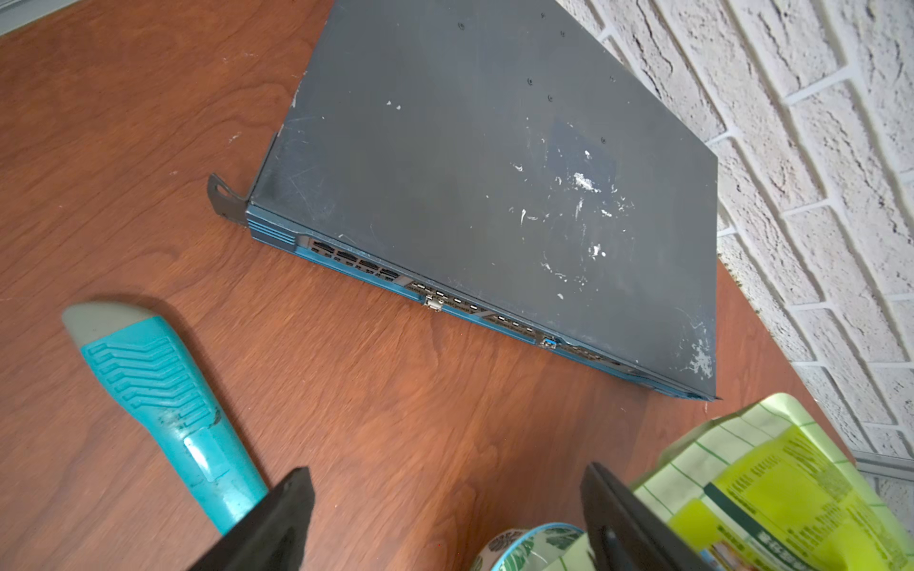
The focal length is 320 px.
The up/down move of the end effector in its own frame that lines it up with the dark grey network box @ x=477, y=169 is 59 millimeters up.
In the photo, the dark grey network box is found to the right of the gripper.
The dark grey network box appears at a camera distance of 230 millimeters.
